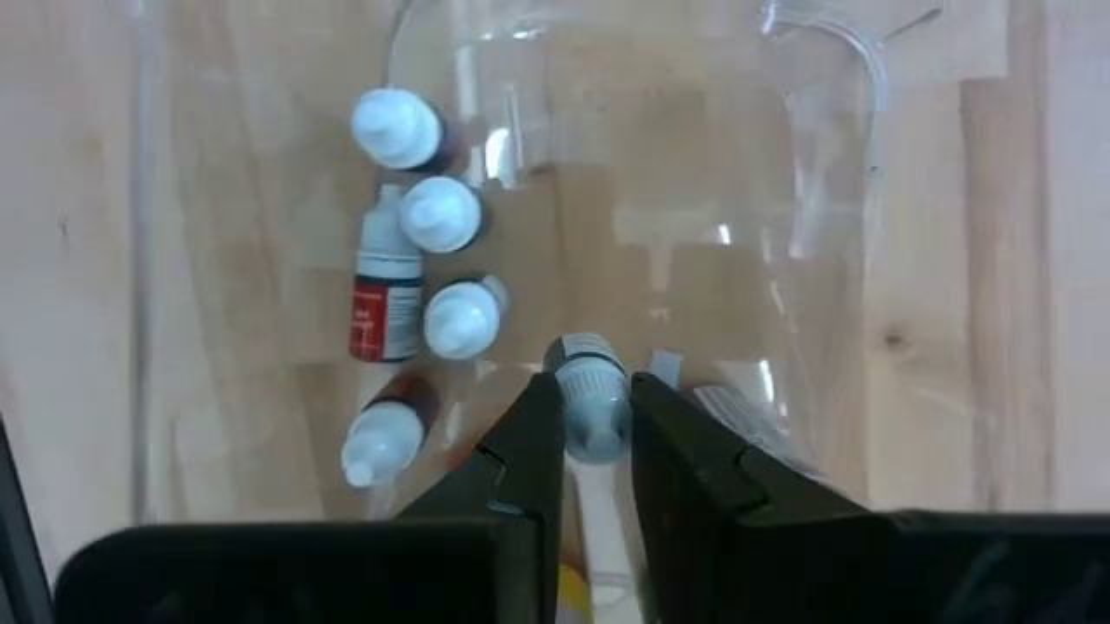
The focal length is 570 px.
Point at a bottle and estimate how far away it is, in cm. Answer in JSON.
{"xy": [391, 266], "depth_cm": 14.7}
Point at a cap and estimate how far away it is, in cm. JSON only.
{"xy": [441, 208], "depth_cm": 12.8}
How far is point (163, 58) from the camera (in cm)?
15.9
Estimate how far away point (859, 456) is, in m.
0.178
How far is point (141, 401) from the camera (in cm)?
17.7
